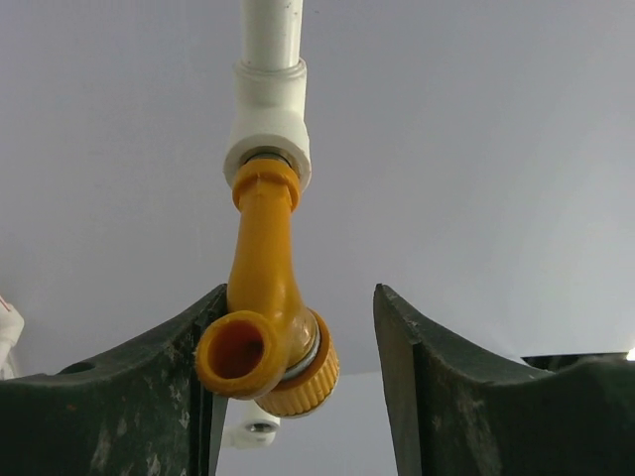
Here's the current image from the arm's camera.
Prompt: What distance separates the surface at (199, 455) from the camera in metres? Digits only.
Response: 0.099

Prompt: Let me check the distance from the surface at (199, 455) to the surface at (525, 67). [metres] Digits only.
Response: 0.642

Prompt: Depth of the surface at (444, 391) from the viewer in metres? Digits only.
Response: 0.061

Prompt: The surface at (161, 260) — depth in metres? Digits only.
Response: 0.590

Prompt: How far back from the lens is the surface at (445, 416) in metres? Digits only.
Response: 0.060

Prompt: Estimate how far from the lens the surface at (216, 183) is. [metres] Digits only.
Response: 0.561

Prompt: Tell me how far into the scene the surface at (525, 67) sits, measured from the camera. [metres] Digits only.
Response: 0.558

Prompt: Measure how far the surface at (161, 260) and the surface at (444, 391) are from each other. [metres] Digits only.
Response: 0.591

